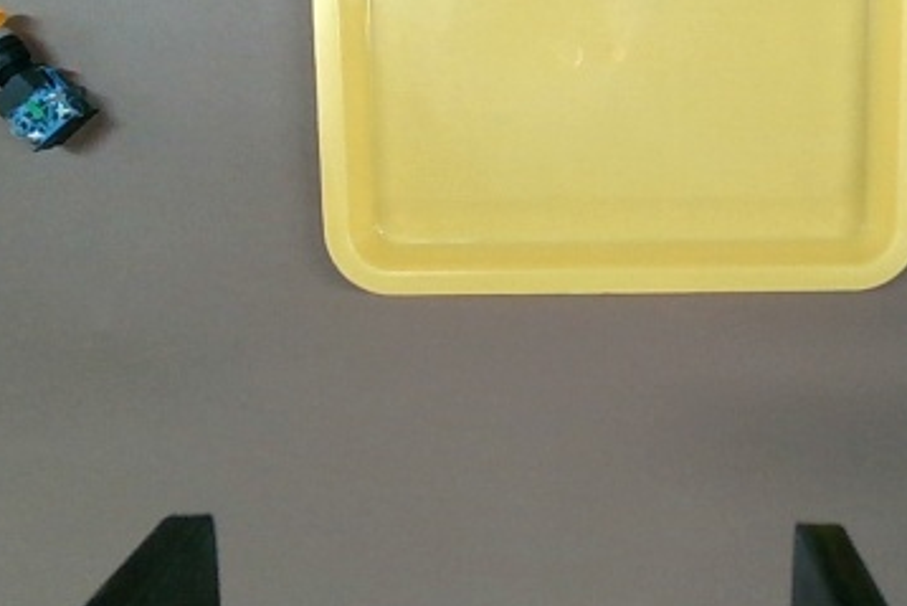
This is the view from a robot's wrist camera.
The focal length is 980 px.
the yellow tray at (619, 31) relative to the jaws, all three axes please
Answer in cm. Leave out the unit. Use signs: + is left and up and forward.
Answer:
(-3.8, +10.1, +40.8)
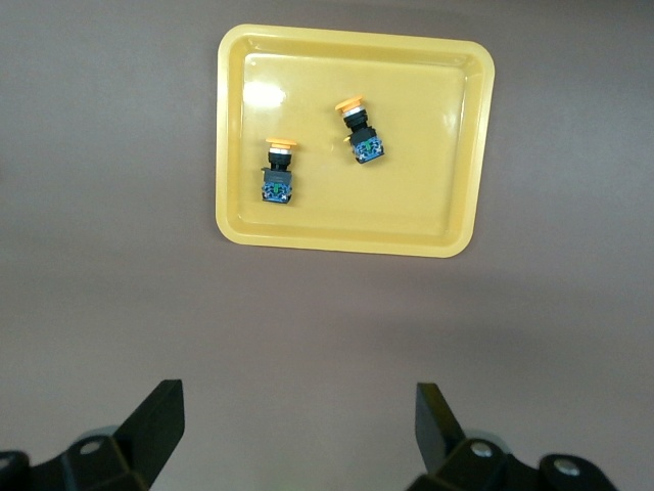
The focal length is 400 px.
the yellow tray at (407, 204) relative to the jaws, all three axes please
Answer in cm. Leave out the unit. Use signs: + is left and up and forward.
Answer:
(-11.9, +7.4, +37.9)
